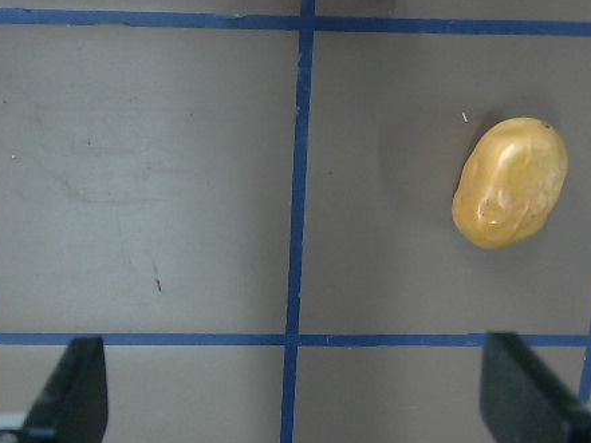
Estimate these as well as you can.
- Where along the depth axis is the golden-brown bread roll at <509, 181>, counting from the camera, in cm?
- 40.8 cm
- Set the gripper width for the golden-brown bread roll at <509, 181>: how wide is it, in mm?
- 63 mm
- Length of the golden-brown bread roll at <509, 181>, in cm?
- 9.2 cm
